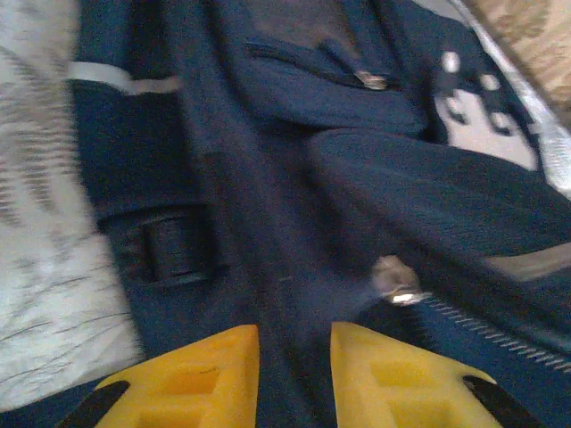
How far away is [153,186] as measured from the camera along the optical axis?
0.167 meters

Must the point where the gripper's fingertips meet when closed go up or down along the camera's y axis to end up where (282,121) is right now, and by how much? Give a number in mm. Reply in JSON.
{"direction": "up", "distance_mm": 77}

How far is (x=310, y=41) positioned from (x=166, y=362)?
0.618ft

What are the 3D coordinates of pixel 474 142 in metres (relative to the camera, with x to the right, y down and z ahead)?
(0.120, -0.047, 0.223)

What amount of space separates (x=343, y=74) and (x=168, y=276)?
0.145 meters

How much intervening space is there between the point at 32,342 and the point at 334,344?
168 mm

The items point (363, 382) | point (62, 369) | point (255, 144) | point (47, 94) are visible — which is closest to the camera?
point (363, 382)

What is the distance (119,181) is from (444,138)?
0.182 meters

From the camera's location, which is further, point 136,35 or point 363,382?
point 136,35

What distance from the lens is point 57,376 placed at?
0.174 m

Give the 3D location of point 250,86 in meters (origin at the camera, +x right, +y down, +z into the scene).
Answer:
(-0.017, -0.058, 0.158)

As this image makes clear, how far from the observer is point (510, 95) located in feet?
0.912

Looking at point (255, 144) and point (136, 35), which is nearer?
point (255, 144)

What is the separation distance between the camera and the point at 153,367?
0.069 metres

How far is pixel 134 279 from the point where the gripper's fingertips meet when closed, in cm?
9.5

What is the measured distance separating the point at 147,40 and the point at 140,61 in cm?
1.4

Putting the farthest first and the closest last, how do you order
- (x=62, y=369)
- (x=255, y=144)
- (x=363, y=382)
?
(x=62, y=369), (x=255, y=144), (x=363, y=382)

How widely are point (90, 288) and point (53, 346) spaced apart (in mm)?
32

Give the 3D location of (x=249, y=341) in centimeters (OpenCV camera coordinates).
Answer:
(-0.9, 3.0, 8.1)

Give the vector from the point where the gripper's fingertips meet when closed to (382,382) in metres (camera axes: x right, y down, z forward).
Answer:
(0.018, 0.001, -0.022)

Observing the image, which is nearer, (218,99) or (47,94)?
(218,99)

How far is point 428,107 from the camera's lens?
0.216 meters

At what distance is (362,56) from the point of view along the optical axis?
0.707 feet

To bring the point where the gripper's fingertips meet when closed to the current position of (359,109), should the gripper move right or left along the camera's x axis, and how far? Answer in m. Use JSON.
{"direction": "right", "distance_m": 0.036}

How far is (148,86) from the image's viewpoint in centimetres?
18.5

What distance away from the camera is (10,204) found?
0.610 feet

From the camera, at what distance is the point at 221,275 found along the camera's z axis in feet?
0.516
